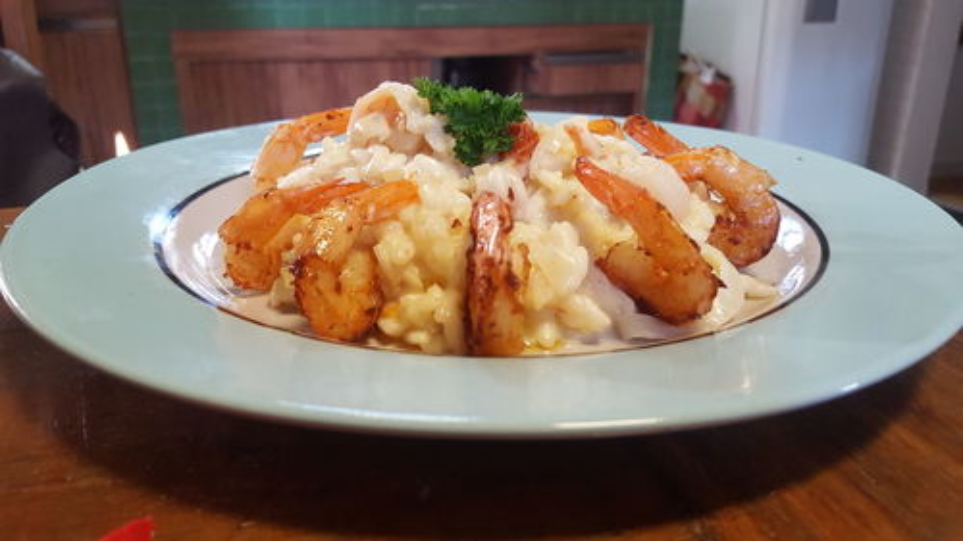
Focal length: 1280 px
(1) What's the grilled shrimp at pixel (651, 253)'s width?
Solution: Around 0.024 meters.
(2) How long do you think the grilled shrimp at pixel (651, 253) is?
Solution: Around 0.055 meters.
(3) Can you estimate how long the parsley garnish at pixel (474, 118) is?
Solution: Around 0.036 meters.
(4) The length of the food mound at pixel (495, 226) is what?
Solution: Around 0.158 meters.
